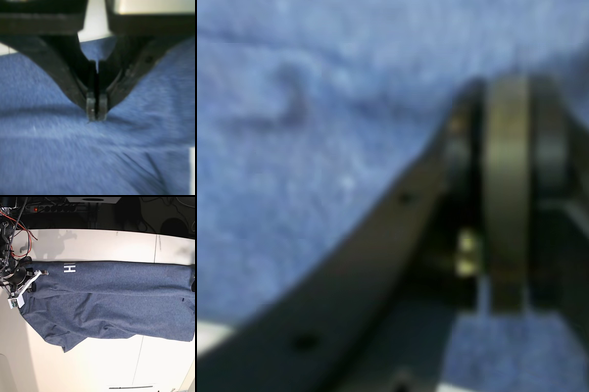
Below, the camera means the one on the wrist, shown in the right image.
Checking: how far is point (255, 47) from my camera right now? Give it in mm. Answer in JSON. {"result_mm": 168}
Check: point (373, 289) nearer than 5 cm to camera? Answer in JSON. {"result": false}
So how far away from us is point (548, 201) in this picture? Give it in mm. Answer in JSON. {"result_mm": 87}
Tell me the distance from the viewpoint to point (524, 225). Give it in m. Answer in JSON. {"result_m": 0.09}
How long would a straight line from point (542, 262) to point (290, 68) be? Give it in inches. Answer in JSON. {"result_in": 4}
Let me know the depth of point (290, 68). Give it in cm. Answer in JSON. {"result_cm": 16}
